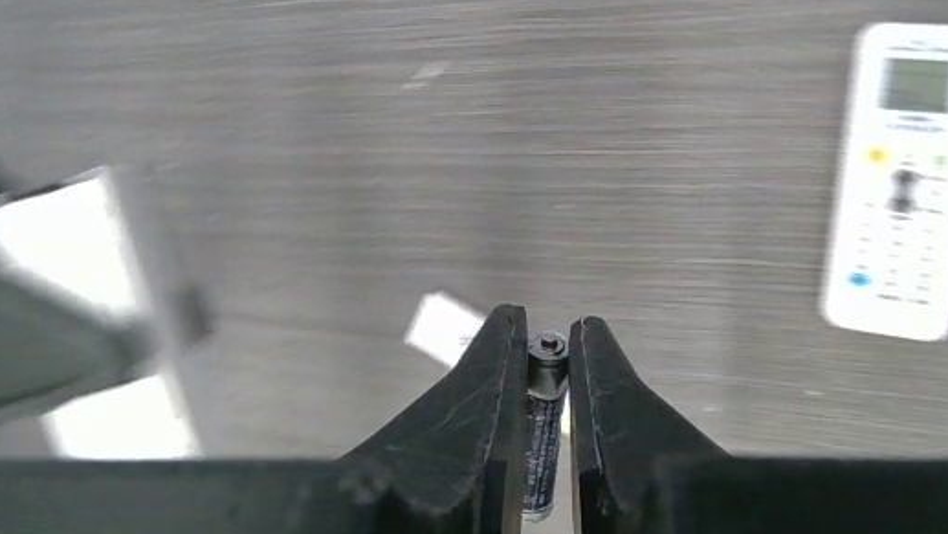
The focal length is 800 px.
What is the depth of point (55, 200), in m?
0.186
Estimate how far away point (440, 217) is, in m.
0.429
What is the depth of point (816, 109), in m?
0.366
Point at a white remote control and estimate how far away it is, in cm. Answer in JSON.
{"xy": [893, 279], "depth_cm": 32.3}
